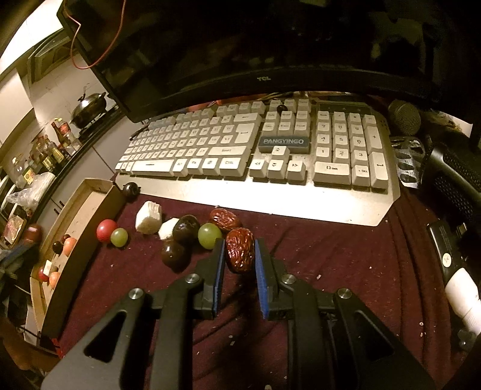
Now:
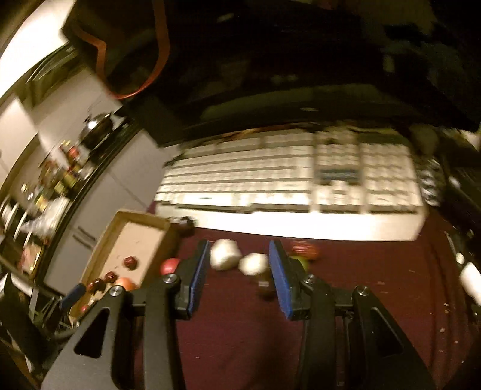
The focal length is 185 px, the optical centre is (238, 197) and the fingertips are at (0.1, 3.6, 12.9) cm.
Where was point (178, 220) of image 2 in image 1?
[124, 185]
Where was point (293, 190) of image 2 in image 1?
[227, 154]
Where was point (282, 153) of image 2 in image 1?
[227, 121]
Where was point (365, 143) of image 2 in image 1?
[324, 111]
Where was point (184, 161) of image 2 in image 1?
[145, 133]
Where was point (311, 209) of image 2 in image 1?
[245, 177]
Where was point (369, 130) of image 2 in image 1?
[333, 101]
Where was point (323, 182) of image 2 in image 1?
[265, 149]
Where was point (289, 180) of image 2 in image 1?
[226, 146]
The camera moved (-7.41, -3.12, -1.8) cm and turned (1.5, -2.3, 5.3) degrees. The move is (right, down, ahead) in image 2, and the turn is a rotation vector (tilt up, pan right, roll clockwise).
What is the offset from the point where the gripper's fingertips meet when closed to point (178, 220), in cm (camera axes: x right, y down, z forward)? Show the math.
Same point in image 1: (124, 185)
Lens distortion: too large to triangulate
Depth ≈ 27.2 cm
Right of the camera ≈ -9.2 cm
Down from the camera ≈ 3.5 cm
From the fingertips = (right, down, depth) - fingertips = (-9.2, 3.5, 27.2) - (0.1, 3.6, 12.9) = (-9.3, -0.1, 14.3) cm
Is that point where the fingertips would close? no
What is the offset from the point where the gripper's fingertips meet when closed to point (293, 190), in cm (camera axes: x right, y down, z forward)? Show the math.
Same point in image 1: (227, 154)
Lens distortion: small
Corrected for the turn = (227, 154) rotated by (-1.5, 2.3, -5.3) degrees = (231, 160)
Parallax in x = 231 - 293 = -62 px
Pixels from centre = 231 - 238 = -7 px
Depth = (focal length · move right - pixels from centre · move ahead) / parallax = (185 · (-7.41) - (-7) · (-1.8)) / (-62) = (-1370.85 - 12.6) / (-62) = -1383.45 / (-62) = 22.3 cm
Right of the camera ≈ 6.9 cm
Down from the camera ≈ -1.0 cm
From the fingertips = (right, down, depth) - fingertips = (6.9, -1.0, 22.3) - (0.1, 3.6, 12.9) = (6.8, -4.6, 9.4) cm
Is that point where the fingertips would close? no
